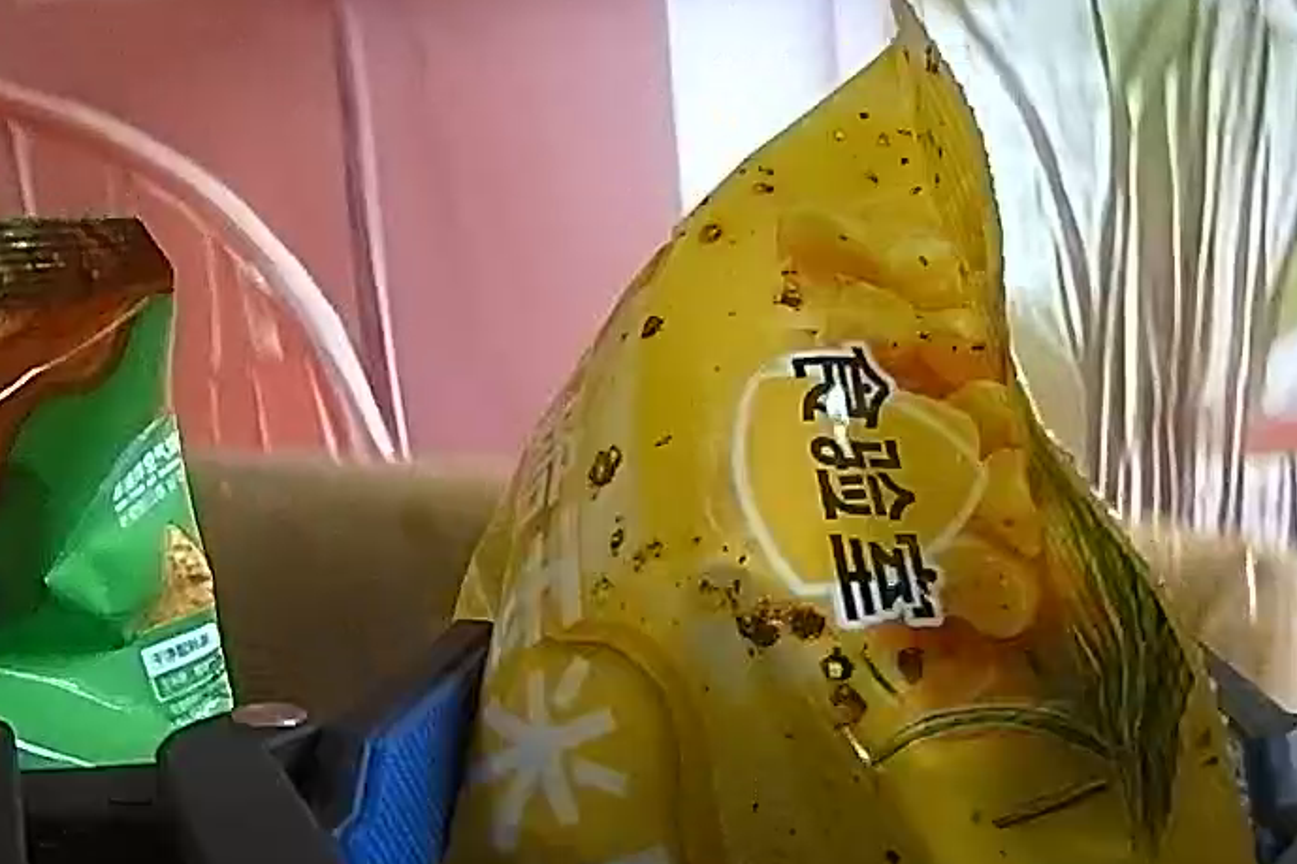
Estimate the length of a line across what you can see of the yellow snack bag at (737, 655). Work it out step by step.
Actual size ≈ 5.9 cm
Edges: (468, 767), (1099, 506)
Size in the image = √((1099 - 468)² + (767 - 506)²) = 683 px
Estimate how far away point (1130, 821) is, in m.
0.106
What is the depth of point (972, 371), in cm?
12.6
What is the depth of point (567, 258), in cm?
48.0
